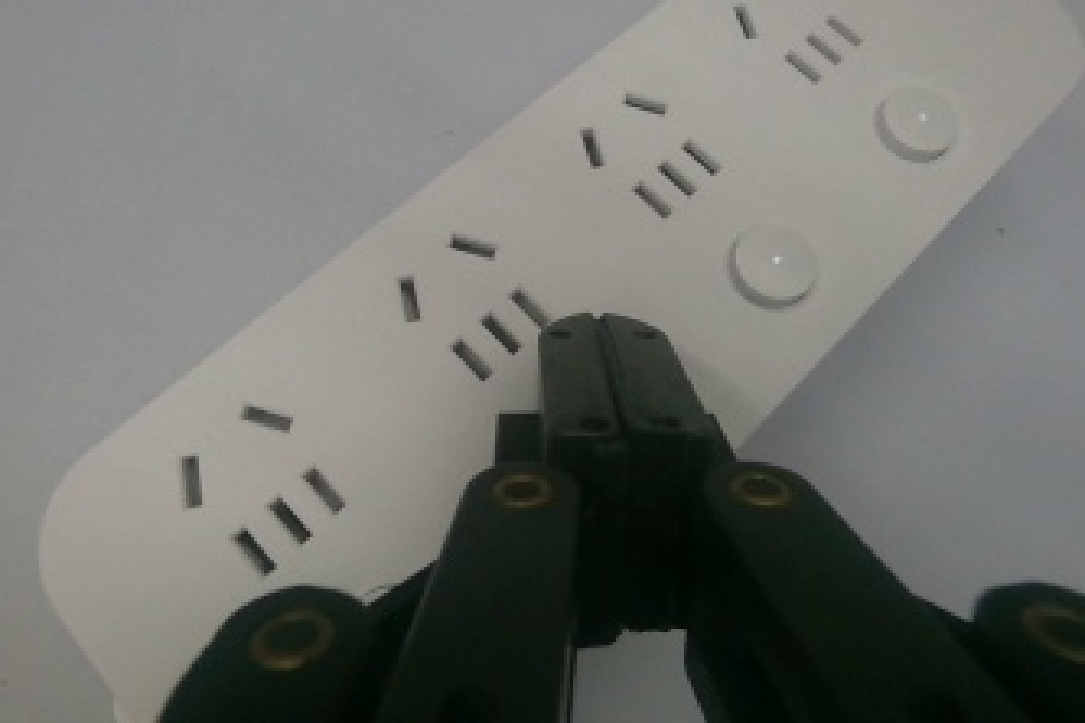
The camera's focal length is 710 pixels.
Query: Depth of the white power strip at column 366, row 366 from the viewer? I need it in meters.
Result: 0.111 m
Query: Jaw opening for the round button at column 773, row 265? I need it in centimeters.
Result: 1.5 cm
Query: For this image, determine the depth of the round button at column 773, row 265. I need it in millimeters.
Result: 119 mm
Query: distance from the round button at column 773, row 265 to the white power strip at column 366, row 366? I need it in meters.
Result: 0.069 m
